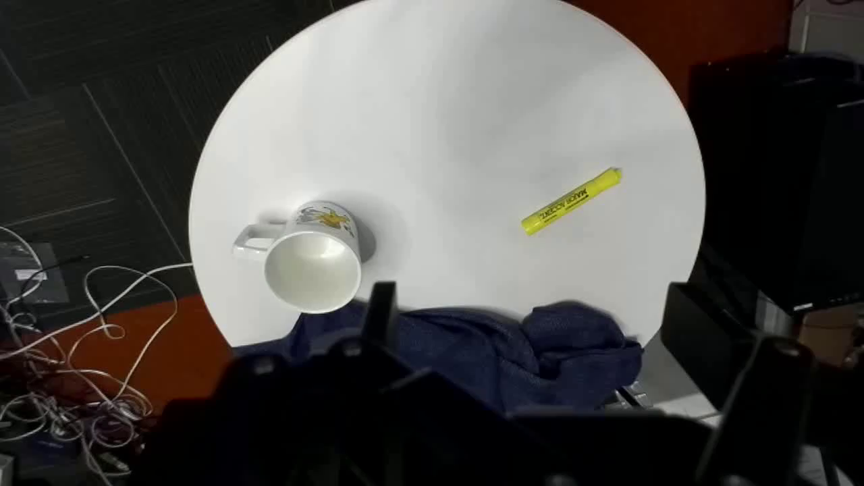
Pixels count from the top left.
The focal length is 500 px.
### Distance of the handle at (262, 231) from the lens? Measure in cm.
52.8 cm

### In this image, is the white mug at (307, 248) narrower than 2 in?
nope

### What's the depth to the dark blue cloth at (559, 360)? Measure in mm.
634 mm

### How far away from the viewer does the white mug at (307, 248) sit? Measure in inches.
22.1 in

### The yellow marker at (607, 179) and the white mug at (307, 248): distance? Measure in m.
0.344 m

